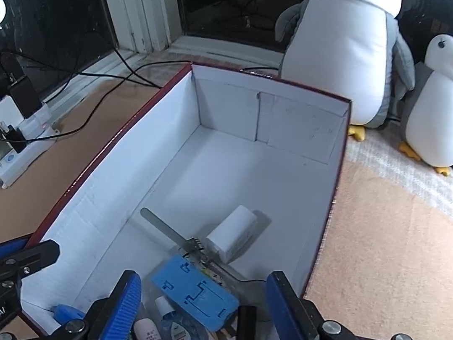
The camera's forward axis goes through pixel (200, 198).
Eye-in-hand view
Measured from the camera, what are the coordinates of the small blue bottle along x right, y forward, z up? Please use mm.

(-20, 200, -105)

Write the position of the white charger relative to the camera as x, y, z, in mm, using the axes x right, y forward, z up.

(27, 227, -21)

Determine the 3D coordinates of the black bar in the camera frame, defined as x right, y forward, z up, and express them in mm.

(36, 198, -107)

